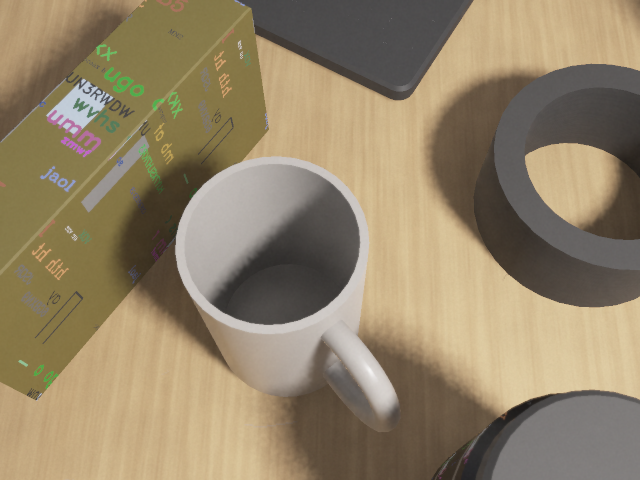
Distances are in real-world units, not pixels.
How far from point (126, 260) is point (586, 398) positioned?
20.3cm

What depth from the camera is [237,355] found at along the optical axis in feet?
0.87

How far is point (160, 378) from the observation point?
1.051 feet

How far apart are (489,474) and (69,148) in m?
0.18

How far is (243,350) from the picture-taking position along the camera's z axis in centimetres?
25.2

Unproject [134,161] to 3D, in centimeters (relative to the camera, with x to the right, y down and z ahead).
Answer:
(-7.2, -3.1, 27.7)

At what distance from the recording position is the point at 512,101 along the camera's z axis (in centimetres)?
32.1

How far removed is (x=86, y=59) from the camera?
279mm

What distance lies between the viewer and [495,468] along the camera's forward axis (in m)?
0.19

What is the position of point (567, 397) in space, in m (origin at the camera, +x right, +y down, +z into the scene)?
(0.069, 0.044, 0.197)

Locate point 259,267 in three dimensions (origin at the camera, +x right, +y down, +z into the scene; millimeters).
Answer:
(-28, 13, 333)

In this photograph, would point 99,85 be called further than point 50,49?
No

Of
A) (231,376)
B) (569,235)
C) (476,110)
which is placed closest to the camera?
(569,235)

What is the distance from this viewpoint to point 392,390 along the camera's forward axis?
0.24m

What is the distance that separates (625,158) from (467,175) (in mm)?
80

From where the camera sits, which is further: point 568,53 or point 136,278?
point 568,53

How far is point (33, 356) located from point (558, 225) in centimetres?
22.4

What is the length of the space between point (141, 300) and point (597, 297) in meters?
0.21

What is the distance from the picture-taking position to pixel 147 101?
27.0 centimetres

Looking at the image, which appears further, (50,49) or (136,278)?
(50,49)

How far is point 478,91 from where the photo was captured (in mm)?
381

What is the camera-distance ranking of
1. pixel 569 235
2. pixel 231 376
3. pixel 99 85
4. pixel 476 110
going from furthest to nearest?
pixel 476 110
pixel 231 376
pixel 569 235
pixel 99 85

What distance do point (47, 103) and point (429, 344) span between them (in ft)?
0.63
